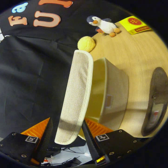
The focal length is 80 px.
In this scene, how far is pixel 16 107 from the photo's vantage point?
0.586m

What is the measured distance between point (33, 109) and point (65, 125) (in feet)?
2.755

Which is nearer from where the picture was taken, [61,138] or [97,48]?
[61,138]

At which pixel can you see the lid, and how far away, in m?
(76, 93), 0.127 m

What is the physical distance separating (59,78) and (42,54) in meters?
0.437

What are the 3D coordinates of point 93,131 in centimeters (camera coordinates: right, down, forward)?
(1.9, 7.6, 9.0)

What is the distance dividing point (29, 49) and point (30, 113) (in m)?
0.956

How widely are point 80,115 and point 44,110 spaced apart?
85.2cm

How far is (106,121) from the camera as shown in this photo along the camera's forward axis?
0.182 m

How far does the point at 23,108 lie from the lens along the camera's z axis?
2.086ft

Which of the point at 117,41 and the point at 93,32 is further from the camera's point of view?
the point at 93,32

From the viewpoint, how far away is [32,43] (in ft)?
2.407

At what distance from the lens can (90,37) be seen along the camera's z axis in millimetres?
521

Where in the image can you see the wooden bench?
(137,56)

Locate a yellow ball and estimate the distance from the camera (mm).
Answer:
[86,43], 522 mm

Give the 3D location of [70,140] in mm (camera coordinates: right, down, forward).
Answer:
(-17, 125, 106)

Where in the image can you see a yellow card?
[134,24]

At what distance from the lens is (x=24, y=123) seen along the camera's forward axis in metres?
0.601

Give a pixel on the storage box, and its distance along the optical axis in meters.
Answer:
[112,93], 0.201 meters

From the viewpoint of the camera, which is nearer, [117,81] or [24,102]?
[117,81]

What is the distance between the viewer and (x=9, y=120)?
50.0 centimetres

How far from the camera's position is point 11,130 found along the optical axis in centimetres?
47.1

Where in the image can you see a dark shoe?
[157,97]
